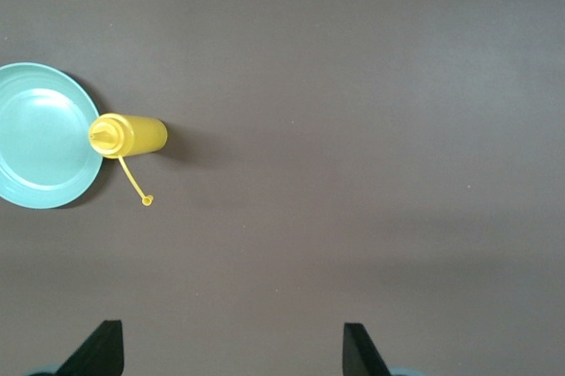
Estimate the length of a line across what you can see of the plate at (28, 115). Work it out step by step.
True size ≈ 19.7 cm
Opposite edges: (24, 63), (37, 207)
Size in the image = sqrt((37 - 24)^2 + (207 - 63)^2) = 145 px
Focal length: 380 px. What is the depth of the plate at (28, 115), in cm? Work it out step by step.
Distance from the camera = focal length * true size / size in the image = 380 * 19.7 / 145 = 51.6 cm
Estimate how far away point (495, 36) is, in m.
0.495
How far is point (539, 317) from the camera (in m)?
0.562
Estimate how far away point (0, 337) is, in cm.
59.4
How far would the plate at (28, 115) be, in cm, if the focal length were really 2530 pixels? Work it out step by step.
Distance from the camera = focal length * true size / size in the image = 2530 * 19.7 / 145 = 343.7 cm
